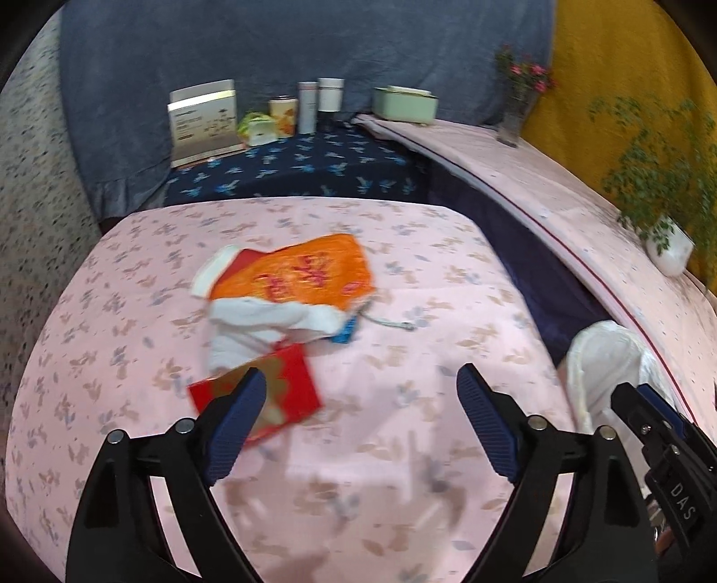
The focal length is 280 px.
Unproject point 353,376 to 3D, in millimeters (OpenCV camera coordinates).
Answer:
(-5, 71, 221)

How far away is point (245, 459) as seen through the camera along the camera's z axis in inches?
6.36

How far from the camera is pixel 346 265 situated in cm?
24.5

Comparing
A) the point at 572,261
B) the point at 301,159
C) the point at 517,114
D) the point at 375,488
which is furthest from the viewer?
the point at 517,114

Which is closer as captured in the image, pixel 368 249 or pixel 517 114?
pixel 368 249

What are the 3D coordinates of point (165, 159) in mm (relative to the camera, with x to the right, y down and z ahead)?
(-608, -410, 631)

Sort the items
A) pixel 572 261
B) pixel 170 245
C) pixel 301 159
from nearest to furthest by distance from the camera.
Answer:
pixel 170 245 < pixel 572 261 < pixel 301 159

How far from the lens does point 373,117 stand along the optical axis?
0.822 meters

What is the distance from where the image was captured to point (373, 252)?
1.106 feet

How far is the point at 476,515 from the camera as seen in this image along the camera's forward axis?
14.1cm

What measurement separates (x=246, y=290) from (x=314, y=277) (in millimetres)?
58

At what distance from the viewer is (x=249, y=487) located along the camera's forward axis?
148mm

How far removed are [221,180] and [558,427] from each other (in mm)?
711

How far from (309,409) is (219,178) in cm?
56.7

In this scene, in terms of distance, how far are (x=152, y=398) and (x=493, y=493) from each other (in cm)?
29.3

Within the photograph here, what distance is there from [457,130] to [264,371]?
3.307 feet

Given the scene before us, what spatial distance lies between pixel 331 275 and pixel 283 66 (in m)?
0.830

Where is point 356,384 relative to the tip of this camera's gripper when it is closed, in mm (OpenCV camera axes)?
(-2, 41, 86)

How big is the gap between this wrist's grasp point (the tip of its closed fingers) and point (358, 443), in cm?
9.3

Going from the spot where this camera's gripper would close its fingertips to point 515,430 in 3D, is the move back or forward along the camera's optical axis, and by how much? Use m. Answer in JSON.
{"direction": "back", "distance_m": 0.063}

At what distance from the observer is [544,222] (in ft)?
1.312

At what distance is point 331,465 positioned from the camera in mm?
168

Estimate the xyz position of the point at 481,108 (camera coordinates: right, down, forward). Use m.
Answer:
(0.537, -0.805, 0.937)

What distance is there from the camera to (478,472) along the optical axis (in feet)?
0.544

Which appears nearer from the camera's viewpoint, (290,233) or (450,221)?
(290,233)

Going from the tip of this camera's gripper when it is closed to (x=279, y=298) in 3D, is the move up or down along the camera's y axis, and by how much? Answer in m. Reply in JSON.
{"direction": "up", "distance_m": 0.029}

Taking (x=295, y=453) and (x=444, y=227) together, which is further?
(x=444, y=227)
